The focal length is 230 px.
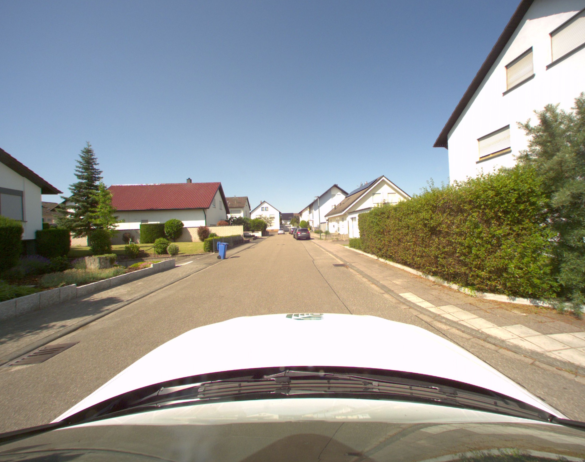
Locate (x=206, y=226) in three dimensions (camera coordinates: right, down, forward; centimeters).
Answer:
(-1059, -64, 2899)

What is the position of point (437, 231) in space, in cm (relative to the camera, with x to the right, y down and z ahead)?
(332, 1, 513)

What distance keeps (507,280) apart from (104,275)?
33.6 feet

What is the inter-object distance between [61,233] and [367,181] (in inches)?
1344

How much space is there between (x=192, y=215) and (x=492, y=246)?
96.8 feet

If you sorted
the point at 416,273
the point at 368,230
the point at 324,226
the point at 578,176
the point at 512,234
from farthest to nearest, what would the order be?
the point at 324,226, the point at 368,230, the point at 416,273, the point at 512,234, the point at 578,176

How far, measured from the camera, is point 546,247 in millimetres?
3606

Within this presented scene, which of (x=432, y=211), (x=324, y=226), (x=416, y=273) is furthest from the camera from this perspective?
(x=324, y=226)

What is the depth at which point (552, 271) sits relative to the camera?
3.63m

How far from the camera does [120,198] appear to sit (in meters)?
30.1

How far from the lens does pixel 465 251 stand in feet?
14.5

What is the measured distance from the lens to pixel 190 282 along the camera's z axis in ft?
23.6

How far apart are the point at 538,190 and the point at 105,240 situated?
20.9 metres

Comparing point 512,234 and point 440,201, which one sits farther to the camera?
point 440,201

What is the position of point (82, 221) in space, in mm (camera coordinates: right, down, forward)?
(-20985, -976, 23909)

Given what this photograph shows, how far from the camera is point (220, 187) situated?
112 feet

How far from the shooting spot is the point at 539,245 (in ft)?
12.1

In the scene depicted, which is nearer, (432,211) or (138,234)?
(432,211)

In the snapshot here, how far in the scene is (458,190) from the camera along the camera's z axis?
14.1ft

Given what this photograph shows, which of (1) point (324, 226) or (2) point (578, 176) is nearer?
(2) point (578, 176)

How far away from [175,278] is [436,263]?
7.79 meters

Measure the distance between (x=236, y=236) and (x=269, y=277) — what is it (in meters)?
16.9

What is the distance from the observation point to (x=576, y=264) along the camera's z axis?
3.36m
